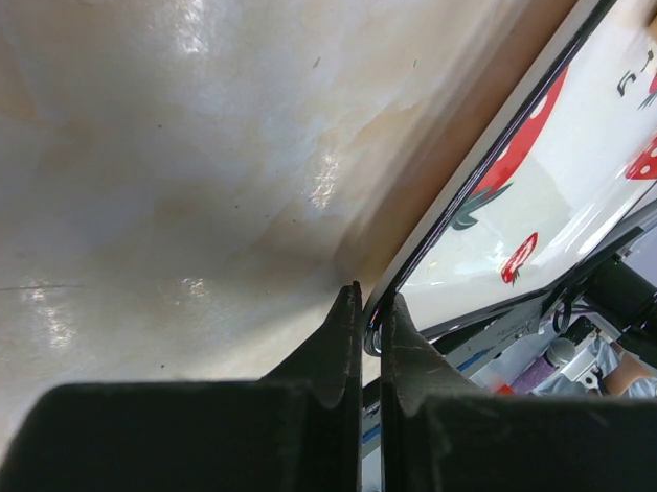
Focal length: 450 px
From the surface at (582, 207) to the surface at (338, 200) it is 8.9 inches.
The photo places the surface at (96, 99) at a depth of 2.5 inches.
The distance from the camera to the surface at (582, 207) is 10.8 inches.
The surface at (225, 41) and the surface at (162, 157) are 0.8 inches apart.
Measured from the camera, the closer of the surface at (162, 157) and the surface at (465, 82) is the surface at (162, 157).
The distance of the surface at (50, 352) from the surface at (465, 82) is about 4.3 inches.
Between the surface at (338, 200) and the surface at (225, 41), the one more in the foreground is the surface at (225, 41).
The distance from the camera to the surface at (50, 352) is 3.7 inches.
